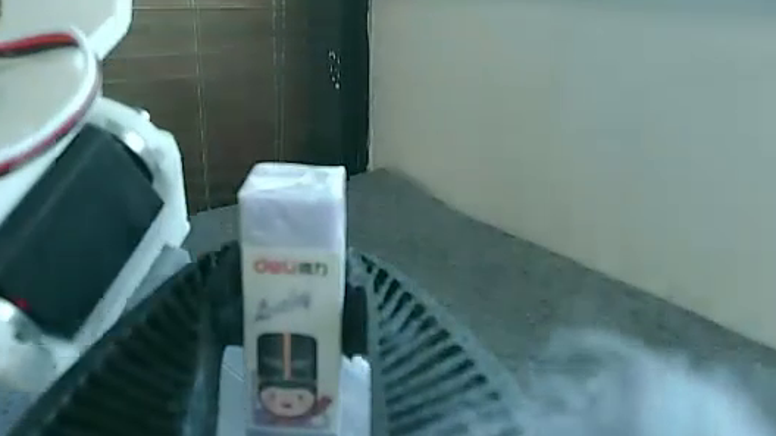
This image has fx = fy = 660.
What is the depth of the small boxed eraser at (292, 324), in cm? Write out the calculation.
Actual span ≈ 1.7 cm
Endpoints: (243, 324), (343, 324)
Span in the image = 343 - 243 = 100 px
Distance from the camera = focal length × actual span / span in the image = 660 × 1.7 / 100 = 11.2 cm
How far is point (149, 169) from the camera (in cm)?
11.6
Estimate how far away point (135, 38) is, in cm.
63.0
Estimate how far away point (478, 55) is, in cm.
59.9
